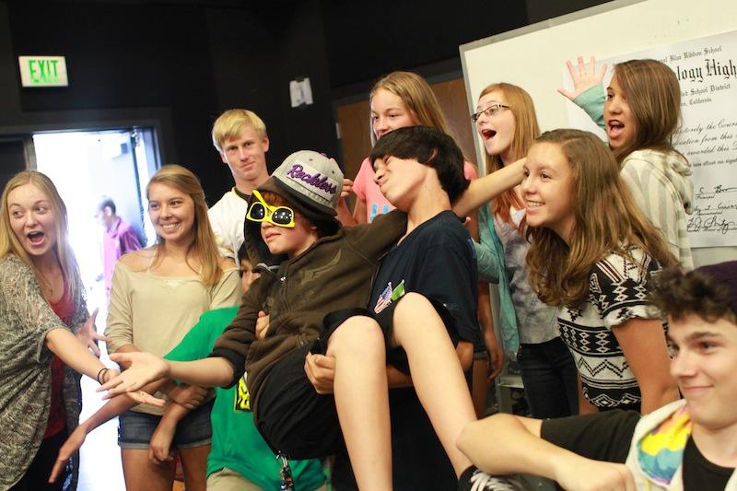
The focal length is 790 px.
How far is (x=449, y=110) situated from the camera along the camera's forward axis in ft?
18.6

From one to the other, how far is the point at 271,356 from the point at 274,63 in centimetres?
545

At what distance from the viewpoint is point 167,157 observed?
21.3 ft

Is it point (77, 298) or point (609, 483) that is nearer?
point (609, 483)

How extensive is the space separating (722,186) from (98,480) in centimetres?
404

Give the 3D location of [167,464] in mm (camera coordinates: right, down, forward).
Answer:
(-715, 779, 2809)

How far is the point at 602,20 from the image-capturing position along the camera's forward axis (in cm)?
335

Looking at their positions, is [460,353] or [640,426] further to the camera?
[460,353]

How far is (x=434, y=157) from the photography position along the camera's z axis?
2.14m

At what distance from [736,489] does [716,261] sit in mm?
2003

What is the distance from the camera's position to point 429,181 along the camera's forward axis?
6.98ft

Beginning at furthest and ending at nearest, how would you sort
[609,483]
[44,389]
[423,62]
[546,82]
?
1. [423,62]
2. [546,82]
3. [44,389]
4. [609,483]

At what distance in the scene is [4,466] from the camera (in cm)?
275

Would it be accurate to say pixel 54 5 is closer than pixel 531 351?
No

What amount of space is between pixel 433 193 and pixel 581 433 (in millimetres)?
813

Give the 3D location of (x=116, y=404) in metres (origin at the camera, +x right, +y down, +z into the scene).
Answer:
(-0.86, 0.54, 2.70)

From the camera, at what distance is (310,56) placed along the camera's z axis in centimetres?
680

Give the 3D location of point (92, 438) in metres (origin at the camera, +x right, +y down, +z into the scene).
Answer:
(-2.17, 1.52, 6.23)

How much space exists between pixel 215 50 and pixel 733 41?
4.85 m

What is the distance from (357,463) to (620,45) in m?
2.31

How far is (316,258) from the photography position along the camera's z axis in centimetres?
229

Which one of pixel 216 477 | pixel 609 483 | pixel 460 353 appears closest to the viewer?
pixel 609 483

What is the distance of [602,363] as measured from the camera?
196 centimetres
